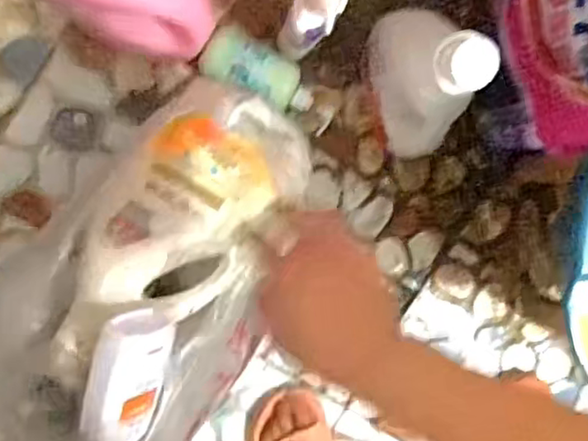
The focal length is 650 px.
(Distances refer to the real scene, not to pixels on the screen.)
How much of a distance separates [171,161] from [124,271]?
4.62 inches

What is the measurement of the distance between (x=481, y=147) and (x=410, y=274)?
20.9 centimetres

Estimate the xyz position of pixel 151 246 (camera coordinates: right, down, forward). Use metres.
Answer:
(-0.136, 0.025, 0.627)

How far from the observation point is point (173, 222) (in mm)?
631

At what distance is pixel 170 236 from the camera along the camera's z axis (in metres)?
0.63

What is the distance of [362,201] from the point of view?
93.0 cm

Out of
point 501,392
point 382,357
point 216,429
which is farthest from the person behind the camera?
point 216,429

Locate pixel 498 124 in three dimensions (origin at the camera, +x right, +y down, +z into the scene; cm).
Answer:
(28.8, -13.5, 91.3)

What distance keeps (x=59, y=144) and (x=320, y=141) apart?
349mm

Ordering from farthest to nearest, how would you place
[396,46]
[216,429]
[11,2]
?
[216,429] > [11,2] > [396,46]

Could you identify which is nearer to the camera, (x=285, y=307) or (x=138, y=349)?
(x=285, y=307)

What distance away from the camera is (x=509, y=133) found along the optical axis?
91.2cm

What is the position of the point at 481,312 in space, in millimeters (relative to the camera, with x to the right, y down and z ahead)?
(276, 135, 952)

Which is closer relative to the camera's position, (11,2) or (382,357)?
(382,357)

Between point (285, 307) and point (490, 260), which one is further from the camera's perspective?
point (490, 260)

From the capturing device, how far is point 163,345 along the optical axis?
1.942 feet

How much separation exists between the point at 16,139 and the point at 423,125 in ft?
1.73

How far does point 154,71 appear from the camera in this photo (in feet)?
2.86

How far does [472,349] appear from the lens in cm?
95.6

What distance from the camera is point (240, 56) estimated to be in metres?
0.85

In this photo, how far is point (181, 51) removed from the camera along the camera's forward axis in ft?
2.32

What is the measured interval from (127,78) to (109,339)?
17.50 inches

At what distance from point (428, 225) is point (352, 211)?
0.377 feet
